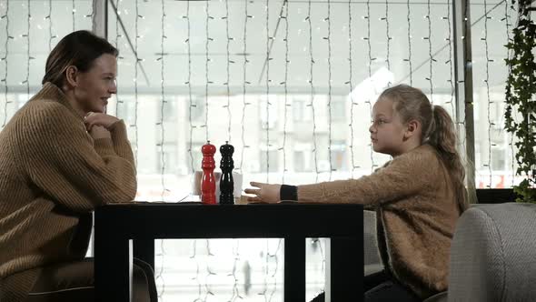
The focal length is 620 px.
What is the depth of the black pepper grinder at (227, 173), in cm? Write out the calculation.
Edge pixels: (226, 143), (226, 204)
Real span ≈ 15.9 cm
Apparent span = 204 - 143 = 61 px
Depth = focal length · real span / apparent span = 620 · 15.9 / 61 = 161.6 cm
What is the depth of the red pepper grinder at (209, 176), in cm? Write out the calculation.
Edge pixels: (208, 142), (208, 204)
Real span ≈ 16.5 cm
Apparent span = 204 - 142 = 62 px
Depth = focal length · real span / apparent span = 620 · 16.5 / 62 = 165.0 cm
